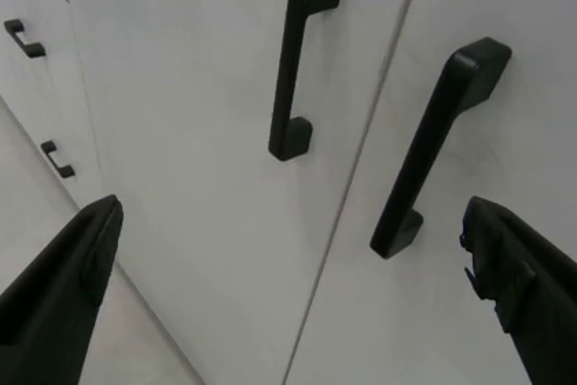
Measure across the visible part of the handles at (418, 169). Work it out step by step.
True span: about 9.3 cm
Edges: (375, 250), (489, 39)
Span in the image = sqrt((489 - 375)^2 + (250 - 39)^2) = 240 px
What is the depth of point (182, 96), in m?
0.35
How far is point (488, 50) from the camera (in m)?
0.14
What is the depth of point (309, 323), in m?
0.33
